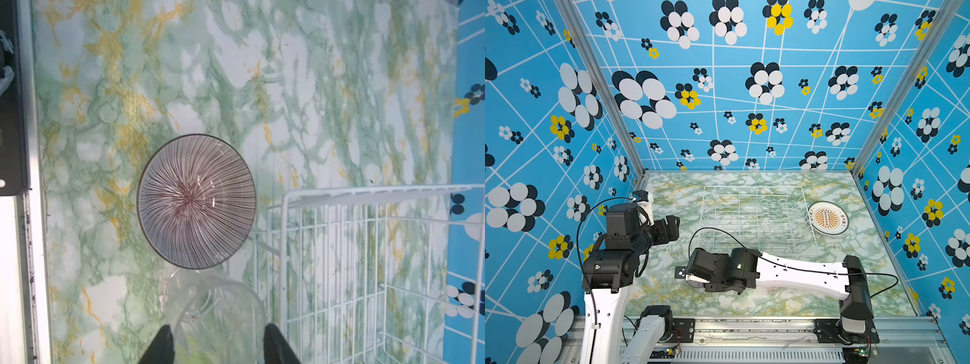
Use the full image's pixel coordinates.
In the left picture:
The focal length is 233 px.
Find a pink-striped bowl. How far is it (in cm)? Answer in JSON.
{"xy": [196, 203], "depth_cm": 25.9}
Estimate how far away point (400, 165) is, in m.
0.415
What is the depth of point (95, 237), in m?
0.229
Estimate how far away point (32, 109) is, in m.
0.203
